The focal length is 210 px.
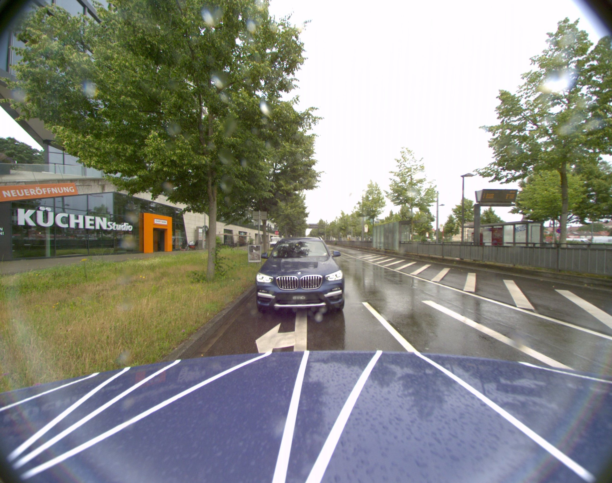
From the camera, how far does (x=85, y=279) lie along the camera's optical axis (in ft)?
23.1

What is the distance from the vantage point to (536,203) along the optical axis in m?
18.3

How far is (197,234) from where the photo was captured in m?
31.2

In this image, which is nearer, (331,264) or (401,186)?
(331,264)

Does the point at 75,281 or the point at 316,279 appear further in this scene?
the point at 75,281

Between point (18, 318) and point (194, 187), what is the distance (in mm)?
4564

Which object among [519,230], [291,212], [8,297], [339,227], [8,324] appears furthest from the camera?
[339,227]

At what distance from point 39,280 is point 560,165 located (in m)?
16.5

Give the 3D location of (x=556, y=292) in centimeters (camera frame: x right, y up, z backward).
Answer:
(725, -141, -625)

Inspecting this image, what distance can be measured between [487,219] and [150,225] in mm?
49337

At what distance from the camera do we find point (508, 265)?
8585 millimetres

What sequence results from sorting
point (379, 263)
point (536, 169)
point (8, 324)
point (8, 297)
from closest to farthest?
1. point (8, 324)
2. point (8, 297)
3. point (536, 169)
4. point (379, 263)

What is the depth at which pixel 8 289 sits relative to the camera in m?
5.46

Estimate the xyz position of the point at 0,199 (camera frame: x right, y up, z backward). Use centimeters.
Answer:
(-1660, 238, -1164)

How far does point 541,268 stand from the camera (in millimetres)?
7374

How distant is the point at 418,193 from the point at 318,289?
14.7 m

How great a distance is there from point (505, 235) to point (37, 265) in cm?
3640

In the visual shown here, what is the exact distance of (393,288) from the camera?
7295 millimetres

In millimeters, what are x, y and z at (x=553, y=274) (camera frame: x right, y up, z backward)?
(8254, -1027, -7205)

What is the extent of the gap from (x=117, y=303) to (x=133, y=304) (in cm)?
31

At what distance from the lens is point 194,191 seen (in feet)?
22.0

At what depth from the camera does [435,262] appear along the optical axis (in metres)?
13.1

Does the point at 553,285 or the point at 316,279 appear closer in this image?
the point at 316,279
